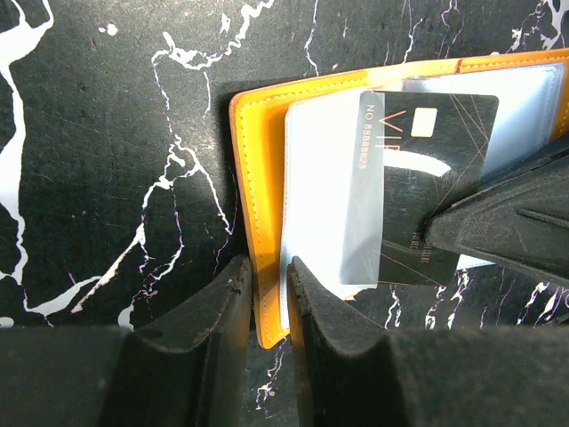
Q: Ranking the card seen at [436, 169] and the spot at pixel [420, 316] by distance from the camera, which comes out farther? Reply in plain English.
A: Ranking the card seen at [436, 169] and the spot at pixel [420, 316] by depth, the farther comes out as the spot at pixel [420, 316].
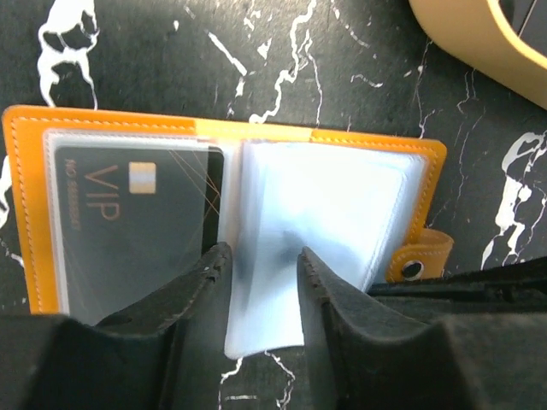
Q: Ranking the matte black credit card seen at [135, 214] and the glossy pale-blue sleeve seen at [263, 319] by distance from the camera, which comes out farther? Reply in plain English.
A: Ranking the matte black credit card seen at [135, 214] and the glossy pale-blue sleeve seen at [263, 319] by depth, the farther comes out as the glossy pale-blue sleeve.
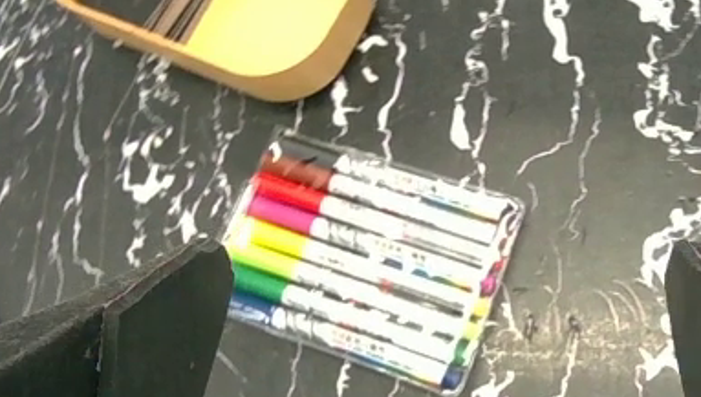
Q: Ranking the spot at pixel [187, 108] and the markers seen at [368, 268] by distance from the camera, which comes out farther? Reply in plain English.
A: Ranking the spot at pixel [187, 108] and the markers seen at [368, 268] by depth, the farther comes out as the spot at pixel [187, 108].
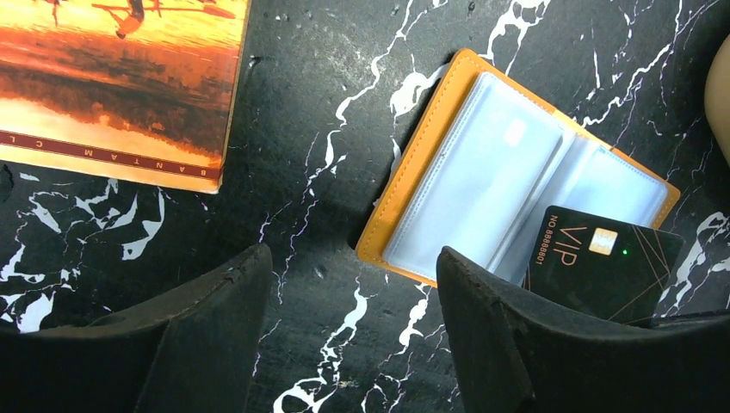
Q: Ranking the orange printed booklet seen at [120, 77] and the black credit card seen at [603, 259] by distance from the camera, which comes out farther? Reply in plain English.
A: Ranking the orange printed booklet seen at [120, 77] and the black credit card seen at [603, 259] by depth, the farther comes out as the black credit card.
